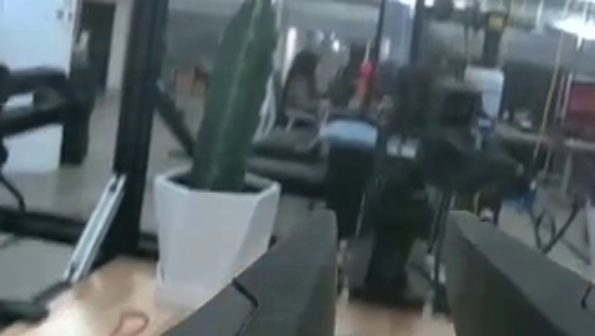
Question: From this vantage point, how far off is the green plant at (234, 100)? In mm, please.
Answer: The depth is 658 mm.

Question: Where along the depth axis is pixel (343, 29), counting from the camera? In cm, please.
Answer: Looks like 446.3 cm.

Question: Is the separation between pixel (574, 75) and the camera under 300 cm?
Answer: no

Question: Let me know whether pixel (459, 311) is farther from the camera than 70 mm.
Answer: yes

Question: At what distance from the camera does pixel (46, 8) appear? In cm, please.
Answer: It's roughly 362.2 cm from the lens.

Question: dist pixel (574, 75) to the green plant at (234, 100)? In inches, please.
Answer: I'd say 171.6 in.

